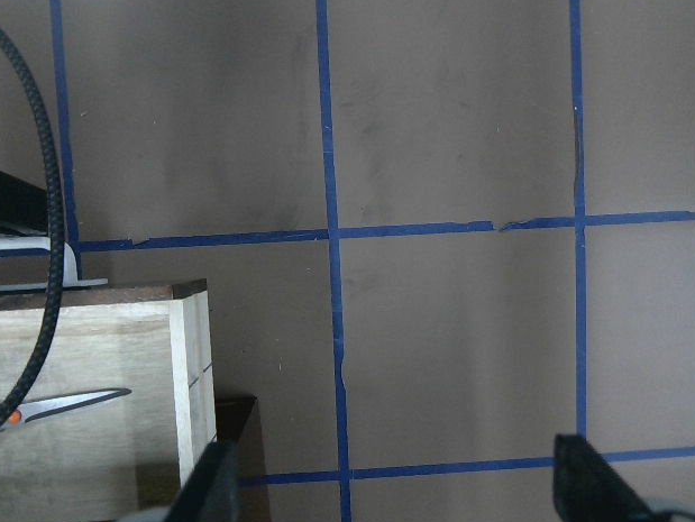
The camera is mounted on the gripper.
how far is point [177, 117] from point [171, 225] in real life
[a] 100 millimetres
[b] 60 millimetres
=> [a] 100 millimetres
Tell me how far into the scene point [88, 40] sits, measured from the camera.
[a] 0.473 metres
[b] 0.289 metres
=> [a] 0.473 metres
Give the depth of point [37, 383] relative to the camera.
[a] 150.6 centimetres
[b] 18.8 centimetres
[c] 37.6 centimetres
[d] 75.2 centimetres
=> [c] 37.6 centimetres
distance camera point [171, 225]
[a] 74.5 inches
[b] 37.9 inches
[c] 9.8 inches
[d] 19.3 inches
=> [d] 19.3 inches
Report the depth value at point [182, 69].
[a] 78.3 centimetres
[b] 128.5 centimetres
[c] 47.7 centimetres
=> [c] 47.7 centimetres
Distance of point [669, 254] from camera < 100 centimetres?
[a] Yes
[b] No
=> [a] Yes
